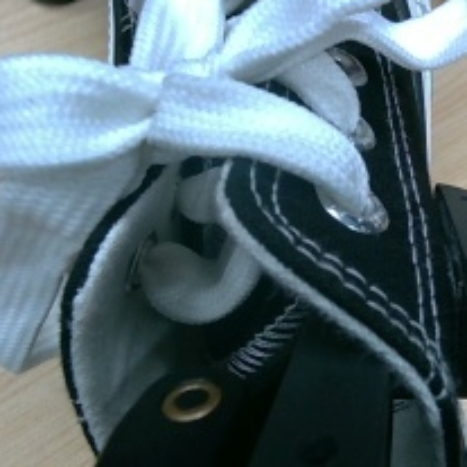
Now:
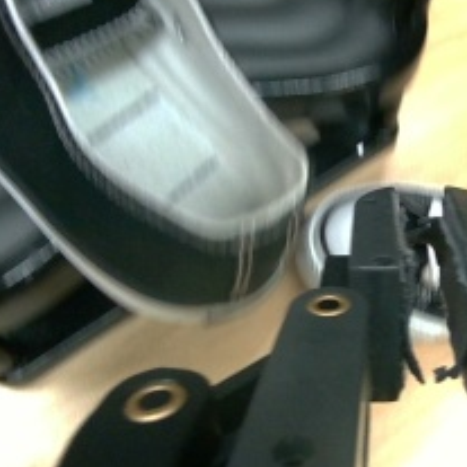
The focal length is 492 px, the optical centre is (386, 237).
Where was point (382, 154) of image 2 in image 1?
out of view
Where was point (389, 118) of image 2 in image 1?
out of view
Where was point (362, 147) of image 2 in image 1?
out of view
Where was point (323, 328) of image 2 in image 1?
on the gripper
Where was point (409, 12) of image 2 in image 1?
out of view
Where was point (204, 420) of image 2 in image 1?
on the gripper
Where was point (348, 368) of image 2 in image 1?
on the gripper
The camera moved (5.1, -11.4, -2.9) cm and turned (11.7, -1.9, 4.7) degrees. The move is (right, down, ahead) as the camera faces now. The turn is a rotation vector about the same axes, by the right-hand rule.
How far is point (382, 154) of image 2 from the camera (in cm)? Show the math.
Match in image 1: out of view, so can't triangulate
Estimated depth ≈ 33.6 cm
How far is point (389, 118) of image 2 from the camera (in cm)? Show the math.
Match in image 1: out of view, so can't triangulate
Estimated depth ≈ 31.8 cm
